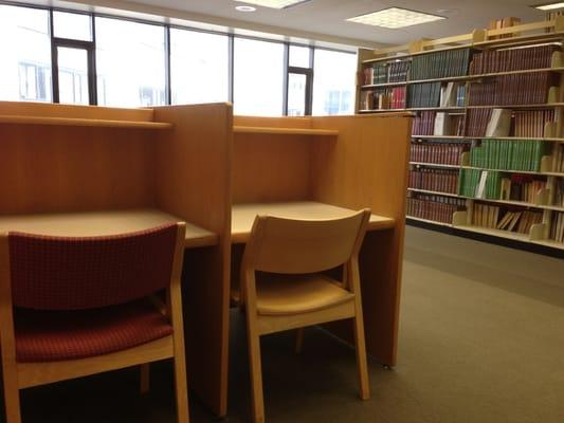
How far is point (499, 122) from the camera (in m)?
4.613
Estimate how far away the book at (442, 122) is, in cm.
526.2
